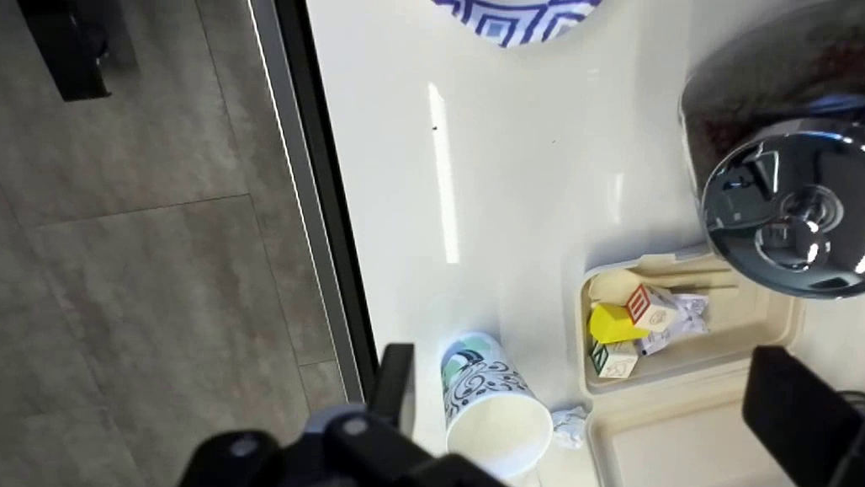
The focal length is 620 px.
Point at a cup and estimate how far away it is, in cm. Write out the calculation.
Pixel: (498, 422)
Opposite edges: (443, 356), (528, 470)
Apparent span = √((528 - 443)² + (470 - 356)²) = 142 px
True span ≈ 12.2 cm
Distance = focal length × true span / apparent span = 620 × 12.2 / 142 = 53.3 cm
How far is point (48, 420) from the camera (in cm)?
149.4
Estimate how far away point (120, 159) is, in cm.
125.6
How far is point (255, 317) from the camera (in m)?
1.48
